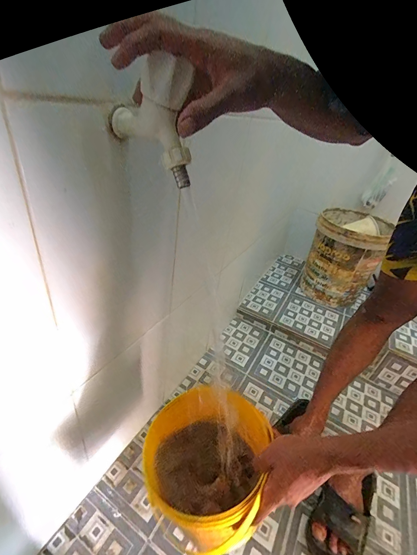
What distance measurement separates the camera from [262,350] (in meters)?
1.01

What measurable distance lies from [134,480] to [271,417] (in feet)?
1.34

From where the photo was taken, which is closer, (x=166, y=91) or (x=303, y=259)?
(x=166, y=91)

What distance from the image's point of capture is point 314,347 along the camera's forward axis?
101.6 cm

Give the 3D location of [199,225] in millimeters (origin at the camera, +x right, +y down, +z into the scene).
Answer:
(-20, -116, 598)

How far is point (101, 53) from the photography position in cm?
27.3

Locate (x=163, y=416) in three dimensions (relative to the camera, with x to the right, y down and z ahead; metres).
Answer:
(-0.076, 0.233, 0.447)

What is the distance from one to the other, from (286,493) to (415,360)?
31.92 inches

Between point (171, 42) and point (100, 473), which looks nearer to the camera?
point (171, 42)

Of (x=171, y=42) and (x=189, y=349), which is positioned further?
(x=189, y=349)

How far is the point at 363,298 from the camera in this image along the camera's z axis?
1.24 metres

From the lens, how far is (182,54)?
0.745 ft

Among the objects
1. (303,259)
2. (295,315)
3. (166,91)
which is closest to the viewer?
(166,91)

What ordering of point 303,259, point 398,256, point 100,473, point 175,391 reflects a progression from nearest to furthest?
1. point 398,256
2. point 100,473
3. point 175,391
4. point 303,259

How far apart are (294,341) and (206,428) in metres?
0.66

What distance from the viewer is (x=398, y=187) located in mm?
1119

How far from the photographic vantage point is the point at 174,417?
463 mm

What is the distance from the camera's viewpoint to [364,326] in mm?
638

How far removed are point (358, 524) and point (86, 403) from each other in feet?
2.09

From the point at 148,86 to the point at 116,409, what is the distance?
562 mm

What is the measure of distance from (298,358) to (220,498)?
26.05 inches

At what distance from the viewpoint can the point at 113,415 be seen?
1.804 ft

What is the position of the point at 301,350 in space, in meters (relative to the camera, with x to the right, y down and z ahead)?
(0.356, 0.278, 1.021)
